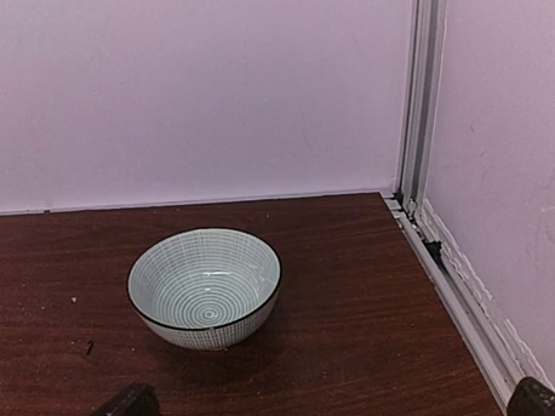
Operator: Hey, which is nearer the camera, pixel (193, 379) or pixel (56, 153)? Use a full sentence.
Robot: Between pixel (193, 379) and pixel (56, 153), the one more in the foreground is pixel (193, 379).
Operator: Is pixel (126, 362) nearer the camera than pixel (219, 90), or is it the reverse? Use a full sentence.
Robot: From the camera's viewpoint, the closer of pixel (126, 362) and pixel (219, 90) is pixel (126, 362).
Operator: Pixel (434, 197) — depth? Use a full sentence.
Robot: Measured from the camera, pixel (434, 197) is 46.0 cm away.
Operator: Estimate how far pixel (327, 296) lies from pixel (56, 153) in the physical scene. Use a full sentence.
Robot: The distance from pixel (56, 153) to pixel (327, 296) is 37.1 cm.
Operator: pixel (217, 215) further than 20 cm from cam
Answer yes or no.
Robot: Yes.
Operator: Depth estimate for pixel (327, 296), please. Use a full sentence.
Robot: Judging by eye, pixel (327, 296) is 35.0 cm from the camera.
